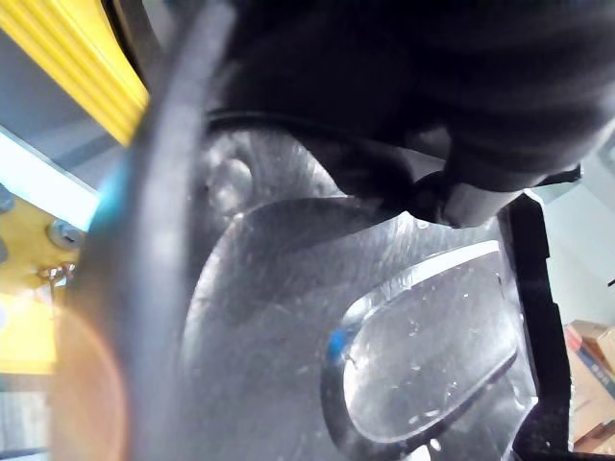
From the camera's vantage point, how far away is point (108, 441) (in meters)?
0.115

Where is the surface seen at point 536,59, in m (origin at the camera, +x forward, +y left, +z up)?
(0.118, -0.087, 0.073)

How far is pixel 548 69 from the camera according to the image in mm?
119

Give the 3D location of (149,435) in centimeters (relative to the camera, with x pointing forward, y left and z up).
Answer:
(12.7, 7.0, -8.0)

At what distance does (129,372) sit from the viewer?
12.2 centimetres

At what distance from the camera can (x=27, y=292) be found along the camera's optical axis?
1.934 feet

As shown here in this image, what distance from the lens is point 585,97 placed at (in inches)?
4.75

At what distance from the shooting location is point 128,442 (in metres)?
0.117

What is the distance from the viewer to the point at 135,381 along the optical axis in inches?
4.86

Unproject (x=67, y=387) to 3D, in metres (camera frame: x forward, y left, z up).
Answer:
(0.122, 0.101, -0.058)

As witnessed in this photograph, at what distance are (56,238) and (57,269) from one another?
9.4 cm

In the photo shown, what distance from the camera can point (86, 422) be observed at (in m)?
0.117

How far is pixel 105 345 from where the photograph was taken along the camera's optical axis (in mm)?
115
